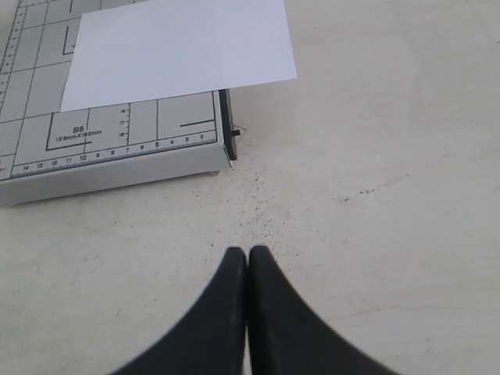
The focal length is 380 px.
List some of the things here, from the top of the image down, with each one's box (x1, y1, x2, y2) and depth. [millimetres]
- white paper sheet: [62, 0, 296, 111], 292 mm
- gray paper cutter: [0, 0, 238, 205], 258 mm

